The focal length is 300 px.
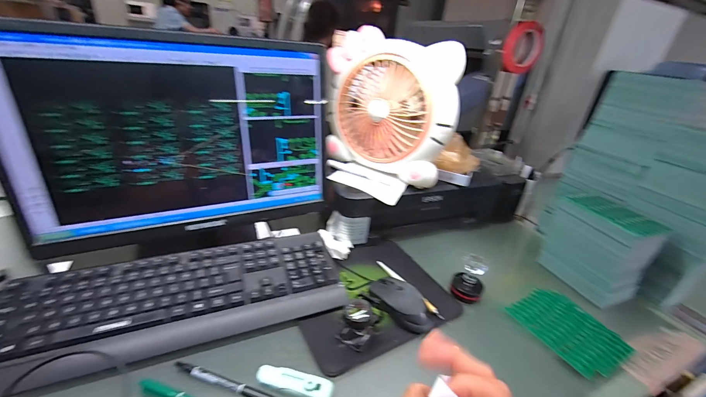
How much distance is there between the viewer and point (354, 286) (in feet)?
1.66

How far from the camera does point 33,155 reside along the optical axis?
38.3 cm

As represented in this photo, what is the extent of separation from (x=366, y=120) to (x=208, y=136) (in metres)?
0.28

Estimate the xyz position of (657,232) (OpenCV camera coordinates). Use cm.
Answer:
(47.1, 5.2, 46.2)

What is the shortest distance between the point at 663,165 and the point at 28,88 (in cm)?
94.6

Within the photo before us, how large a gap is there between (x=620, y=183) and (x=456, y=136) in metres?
0.31

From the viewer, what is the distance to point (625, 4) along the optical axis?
1447mm

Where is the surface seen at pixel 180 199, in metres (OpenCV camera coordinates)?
(-0.479, 0.003, 0.830)

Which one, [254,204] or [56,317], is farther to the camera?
[254,204]

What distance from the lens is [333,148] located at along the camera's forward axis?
2.126 feet

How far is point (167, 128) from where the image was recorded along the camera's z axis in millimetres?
434

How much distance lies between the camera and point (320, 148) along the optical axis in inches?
21.60

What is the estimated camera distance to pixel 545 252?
604 millimetres

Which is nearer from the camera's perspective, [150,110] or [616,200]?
[150,110]

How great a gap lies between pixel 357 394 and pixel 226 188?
2.318 feet

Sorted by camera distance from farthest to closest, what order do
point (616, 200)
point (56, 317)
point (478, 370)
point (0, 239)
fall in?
point (616, 200) > point (0, 239) > point (56, 317) > point (478, 370)

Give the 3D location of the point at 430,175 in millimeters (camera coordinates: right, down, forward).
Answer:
(148, -44, 564)

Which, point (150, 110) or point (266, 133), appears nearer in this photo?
point (150, 110)

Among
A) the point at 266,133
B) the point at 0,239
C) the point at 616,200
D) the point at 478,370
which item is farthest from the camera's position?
the point at 266,133

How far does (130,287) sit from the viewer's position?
417 millimetres

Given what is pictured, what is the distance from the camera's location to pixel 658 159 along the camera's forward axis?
1.693 ft

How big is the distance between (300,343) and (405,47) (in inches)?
19.91

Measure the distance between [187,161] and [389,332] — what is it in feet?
1.30
